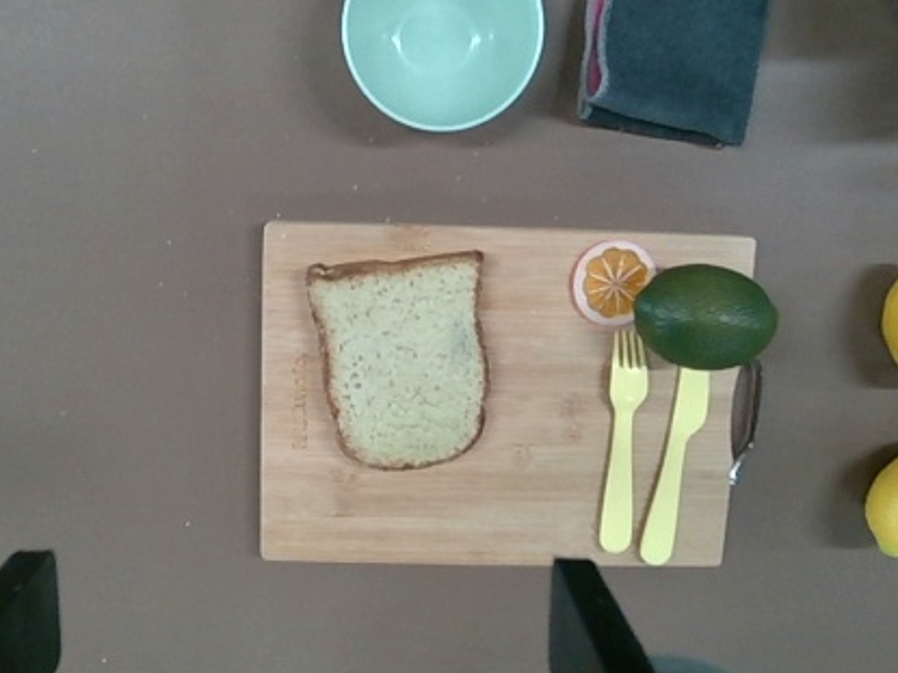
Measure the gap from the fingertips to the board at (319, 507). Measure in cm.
The fingertips are 43.2 centimetres from the board at (319, 507).
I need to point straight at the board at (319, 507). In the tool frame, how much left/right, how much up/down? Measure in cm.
The alignment correction needed for the board at (319, 507) in the gripper's frame is 1.8 centimetres left and 15.2 centimetres down.
